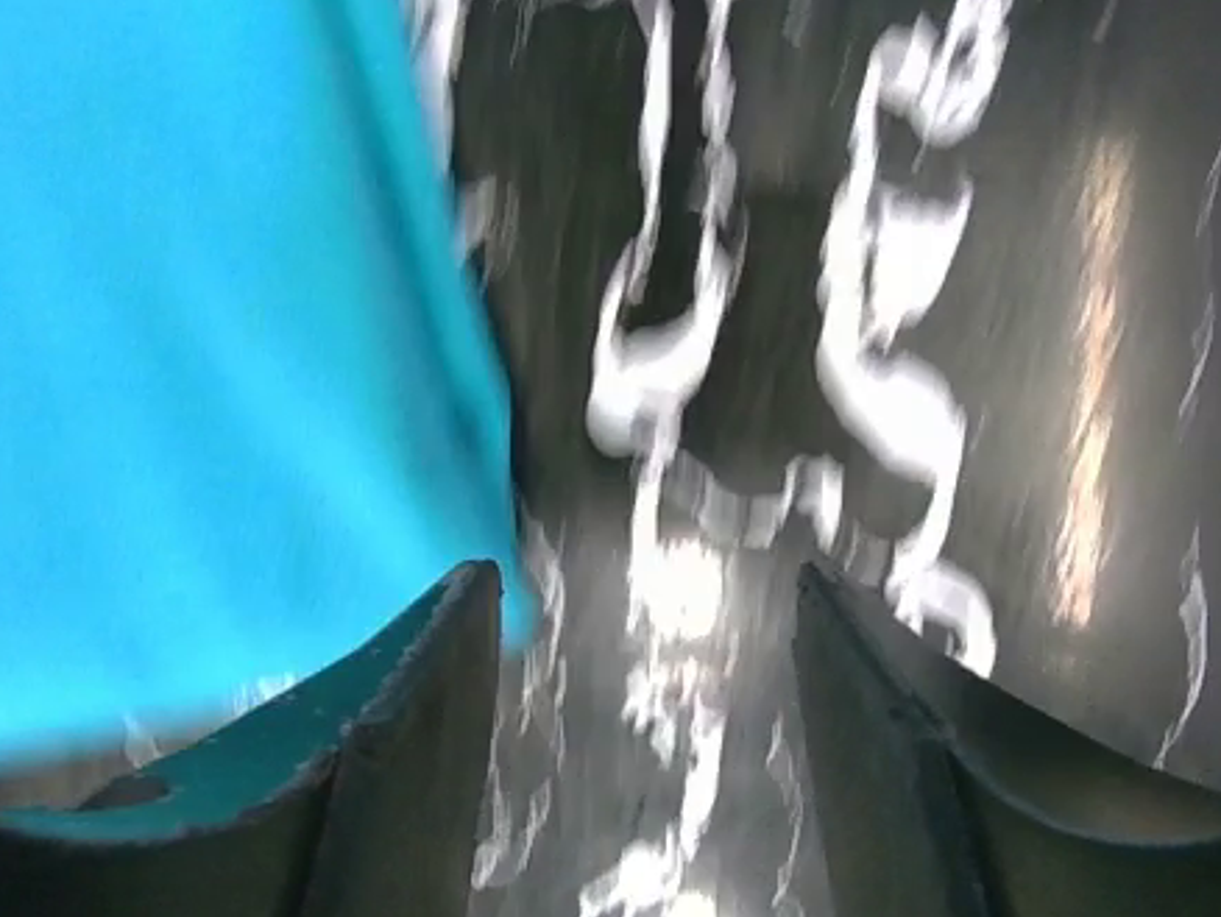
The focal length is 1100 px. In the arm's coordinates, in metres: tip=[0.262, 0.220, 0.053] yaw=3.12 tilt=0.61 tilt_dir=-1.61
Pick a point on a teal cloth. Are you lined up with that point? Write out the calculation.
Teal cloth: pixel (132, 394)
Going straight down, the gripper lands at: (643, 494)
Gap right in the image: about -0.080 m
Gap up in the image: about 0.023 m
Image right, in the arm's axes = (cos(yaw), sin(yaw)) = (cos(3.12), sin(3.12)) = (-1.000, 0.022)
Image up, in the arm's axes = (-sin(yaw), cos(yaw)) = (-0.022, -1.000)
Move = gap right * image right + gap up * image up = -0.080 * (-1.000, 0.022) + 0.023 * (-0.022, -1.000) = (0.079, -0.025) m
Target = tip + move = (0.262, 0.220) + (0.079, -0.025) = (0.341, 0.195) m
Length of the move = sqrt(0.079^2 + (-0.025)^2) = 0.083 m
Lined up (within 0.02 m)? 0.083 >= 0.02, so no
